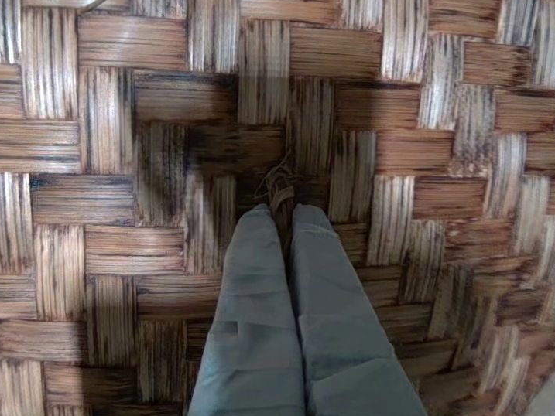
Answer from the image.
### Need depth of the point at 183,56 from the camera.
15.0cm

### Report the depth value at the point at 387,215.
17.2cm

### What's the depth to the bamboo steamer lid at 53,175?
14.9cm

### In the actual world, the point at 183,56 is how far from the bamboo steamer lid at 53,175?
5.4cm

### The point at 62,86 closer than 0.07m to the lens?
no

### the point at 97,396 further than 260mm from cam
no

